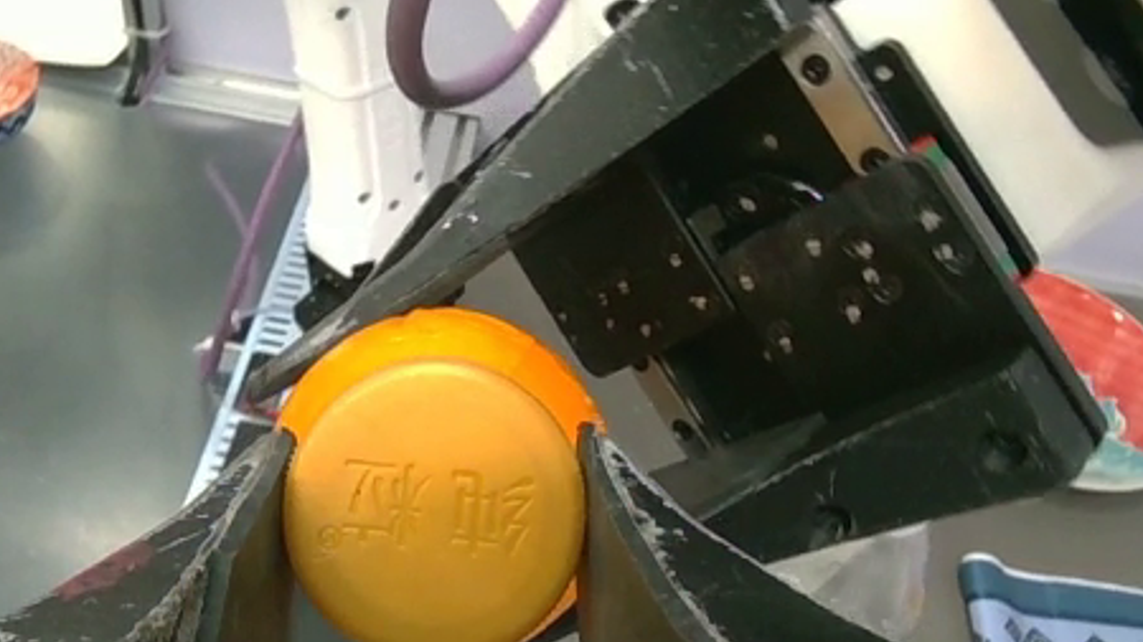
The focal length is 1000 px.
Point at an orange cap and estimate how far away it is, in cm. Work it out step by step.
Position in the image: (433, 493)
Edge pixels: (293, 467), (582, 510)
Span in the image = sqrt((582 - 293)^2 + (510 - 467)^2) = 292 px
Physical span: about 3.6 cm
Distance from the camera = focal length * physical span / span in the image = 1000 * 3.6 / 292 = 12.3 cm
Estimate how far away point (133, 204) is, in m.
0.78
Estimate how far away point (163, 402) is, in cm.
66.4
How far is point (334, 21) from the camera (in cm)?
47.5
